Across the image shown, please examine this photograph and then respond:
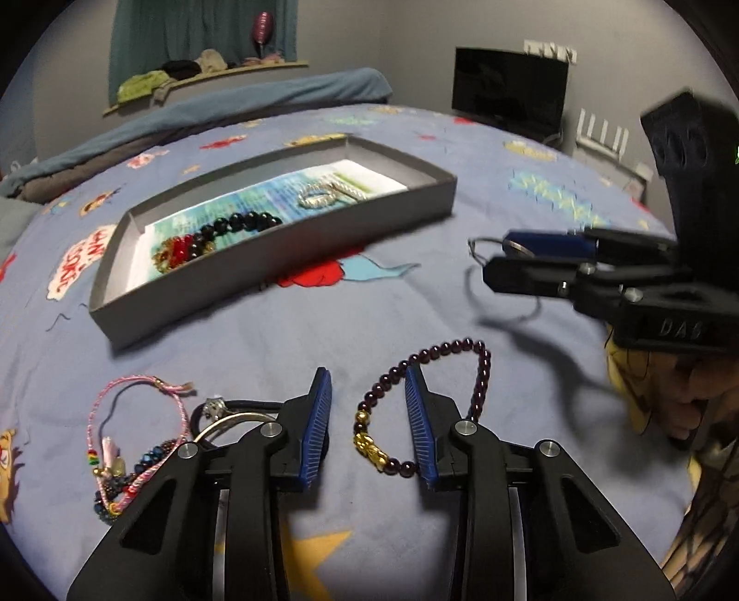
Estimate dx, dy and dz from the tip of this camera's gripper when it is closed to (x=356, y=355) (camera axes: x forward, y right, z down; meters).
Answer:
(0.005, -0.006, -0.011)

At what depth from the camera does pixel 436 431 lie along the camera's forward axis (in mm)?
79

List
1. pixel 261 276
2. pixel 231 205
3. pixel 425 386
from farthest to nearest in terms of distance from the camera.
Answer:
pixel 231 205
pixel 261 276
pixel 425 386

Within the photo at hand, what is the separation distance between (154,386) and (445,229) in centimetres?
22.9

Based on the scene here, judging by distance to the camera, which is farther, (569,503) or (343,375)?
(343,375)

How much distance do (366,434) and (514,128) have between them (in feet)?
5.400

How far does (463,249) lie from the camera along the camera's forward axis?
198 millimetres

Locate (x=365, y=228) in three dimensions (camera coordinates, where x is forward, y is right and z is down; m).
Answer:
(0.196, -0.003, -0.055)

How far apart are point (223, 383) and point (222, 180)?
256mm

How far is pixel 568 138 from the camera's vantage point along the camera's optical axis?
0.985 metres

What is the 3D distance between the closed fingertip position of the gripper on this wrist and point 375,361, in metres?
0.009

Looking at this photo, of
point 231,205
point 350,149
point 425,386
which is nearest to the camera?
point 425,386

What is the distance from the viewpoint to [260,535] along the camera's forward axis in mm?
42

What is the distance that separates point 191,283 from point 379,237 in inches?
5.32

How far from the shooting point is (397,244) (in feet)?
0.664

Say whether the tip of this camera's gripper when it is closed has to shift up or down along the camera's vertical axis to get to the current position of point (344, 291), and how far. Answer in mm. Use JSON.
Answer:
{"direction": "up", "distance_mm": 43}

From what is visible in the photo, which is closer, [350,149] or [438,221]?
[438,221]

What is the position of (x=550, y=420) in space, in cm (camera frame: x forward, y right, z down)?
(10.3, 8.2, 5.2)

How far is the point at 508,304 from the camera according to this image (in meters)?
0.156

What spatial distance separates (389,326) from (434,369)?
0.035 m

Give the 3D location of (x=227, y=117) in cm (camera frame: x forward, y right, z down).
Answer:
(79.3, -53.5, -70.6)

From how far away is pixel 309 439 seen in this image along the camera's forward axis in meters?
0.077

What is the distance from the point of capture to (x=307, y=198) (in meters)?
0.264

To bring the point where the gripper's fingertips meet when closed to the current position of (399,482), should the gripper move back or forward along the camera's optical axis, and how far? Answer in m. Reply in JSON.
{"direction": "back", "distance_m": 0.039}

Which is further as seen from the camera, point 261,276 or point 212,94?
point 212,94

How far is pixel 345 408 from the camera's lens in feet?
0.378
